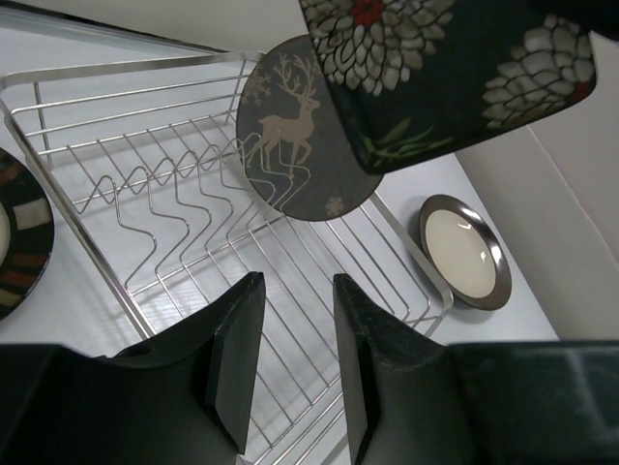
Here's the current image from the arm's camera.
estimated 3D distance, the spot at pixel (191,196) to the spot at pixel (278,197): 105 mm
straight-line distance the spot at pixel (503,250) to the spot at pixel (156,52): 676 mm
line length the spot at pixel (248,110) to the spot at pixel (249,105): 7 mm
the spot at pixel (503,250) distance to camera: 708 mm
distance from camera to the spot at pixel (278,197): 475 mm
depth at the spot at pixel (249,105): 464 mm
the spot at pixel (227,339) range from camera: 90 mm
